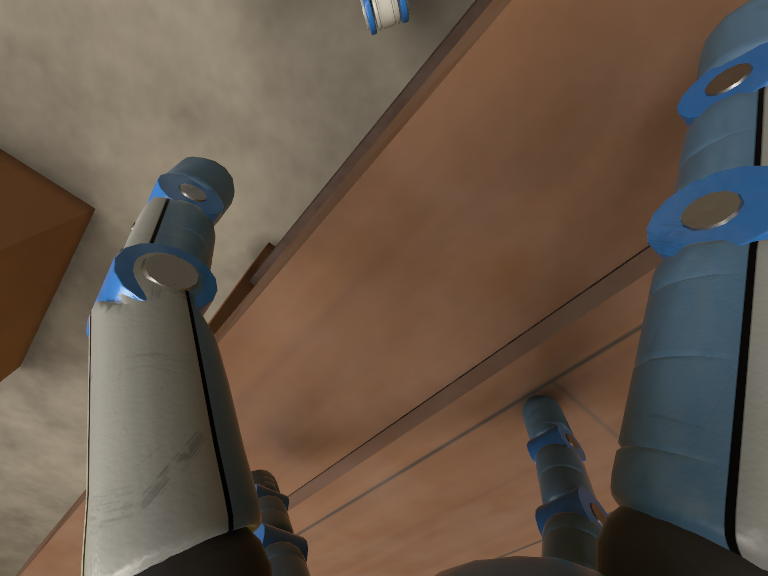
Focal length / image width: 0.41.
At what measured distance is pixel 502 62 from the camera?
0.310ft

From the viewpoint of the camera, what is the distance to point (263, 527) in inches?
4.56

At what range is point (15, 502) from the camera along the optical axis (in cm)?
163.6

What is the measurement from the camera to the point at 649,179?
0.111m

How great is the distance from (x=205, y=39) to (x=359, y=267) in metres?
0.833

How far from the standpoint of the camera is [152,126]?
0.771 metres

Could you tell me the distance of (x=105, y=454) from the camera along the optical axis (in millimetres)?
43

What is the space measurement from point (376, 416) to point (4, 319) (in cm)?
117.7

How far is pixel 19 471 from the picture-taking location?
4.913 ft

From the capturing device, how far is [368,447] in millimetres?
186

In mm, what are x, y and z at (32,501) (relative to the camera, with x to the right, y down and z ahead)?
(-1720, 1045, 1632)

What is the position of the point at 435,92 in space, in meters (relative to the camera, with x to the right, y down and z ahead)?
(0.015, -0.058, 0.098)

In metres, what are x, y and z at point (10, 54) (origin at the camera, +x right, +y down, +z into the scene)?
(-0.783, -0.490, 0.699)

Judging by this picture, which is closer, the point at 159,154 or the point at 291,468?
the point at 291,468

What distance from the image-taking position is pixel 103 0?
2.147ft

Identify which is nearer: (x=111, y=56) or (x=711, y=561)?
(x=711, y=561)

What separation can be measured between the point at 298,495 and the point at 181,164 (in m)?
0.204

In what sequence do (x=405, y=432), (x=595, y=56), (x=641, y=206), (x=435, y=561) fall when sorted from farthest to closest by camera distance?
(x=435, y=561) → (x=405, y=432) → (x=641, y=206) → (x=595, y=56)

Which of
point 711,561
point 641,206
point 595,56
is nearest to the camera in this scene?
point 711,561

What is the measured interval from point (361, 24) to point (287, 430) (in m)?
0.786

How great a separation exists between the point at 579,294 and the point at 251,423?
0.557 ft

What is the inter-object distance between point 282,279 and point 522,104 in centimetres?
10.1

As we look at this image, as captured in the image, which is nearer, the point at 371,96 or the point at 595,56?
the point at 595,56
